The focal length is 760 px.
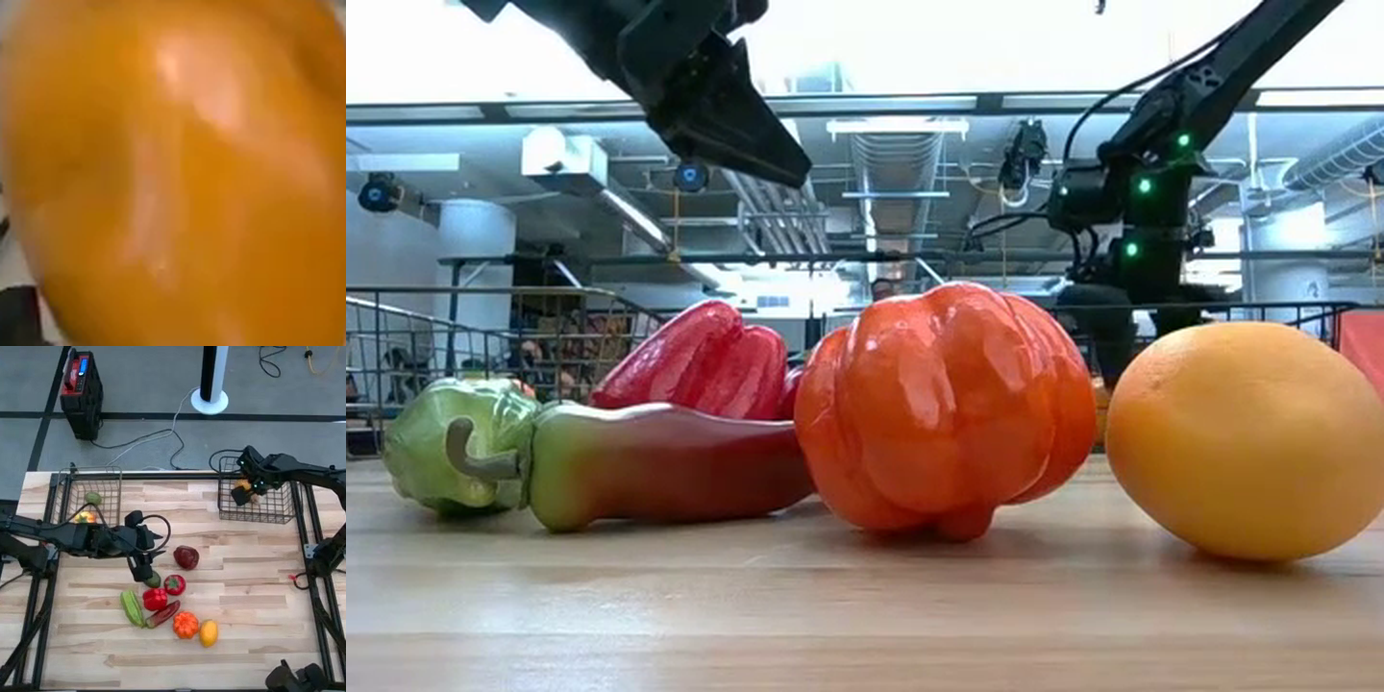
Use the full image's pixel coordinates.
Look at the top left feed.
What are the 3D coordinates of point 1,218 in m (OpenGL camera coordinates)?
(-0.036, -0.010, -0.164)

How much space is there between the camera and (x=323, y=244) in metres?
0.102

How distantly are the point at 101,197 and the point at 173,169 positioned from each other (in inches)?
0.43

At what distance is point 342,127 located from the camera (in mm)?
105

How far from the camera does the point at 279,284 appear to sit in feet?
0.330

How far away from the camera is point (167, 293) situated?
9.9cm

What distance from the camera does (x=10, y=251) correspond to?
165mm

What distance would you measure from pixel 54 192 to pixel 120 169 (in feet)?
0.039

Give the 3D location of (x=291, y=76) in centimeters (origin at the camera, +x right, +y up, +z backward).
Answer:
(1.6, 1.3, -9.9)

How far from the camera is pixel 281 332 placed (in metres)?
0.103

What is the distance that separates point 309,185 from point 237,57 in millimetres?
19

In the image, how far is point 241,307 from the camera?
0.328 ft

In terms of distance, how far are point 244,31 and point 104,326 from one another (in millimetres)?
43

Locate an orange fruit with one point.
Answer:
[190, 169]

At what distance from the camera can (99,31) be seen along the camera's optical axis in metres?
0.098
